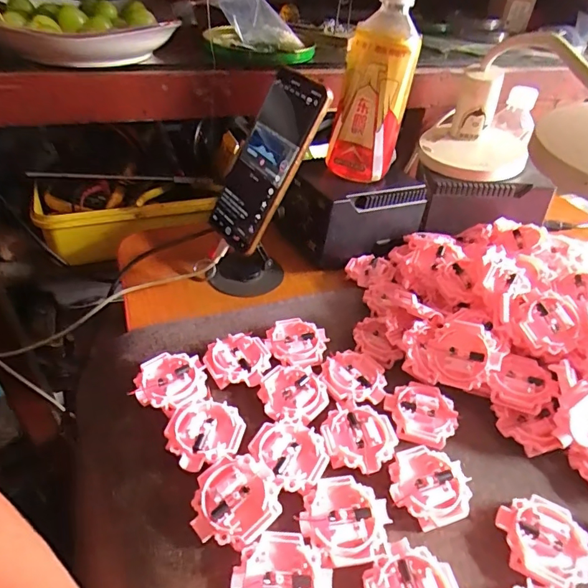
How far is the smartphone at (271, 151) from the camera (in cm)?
42.3
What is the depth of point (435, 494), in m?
0.30
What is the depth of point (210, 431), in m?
0.32
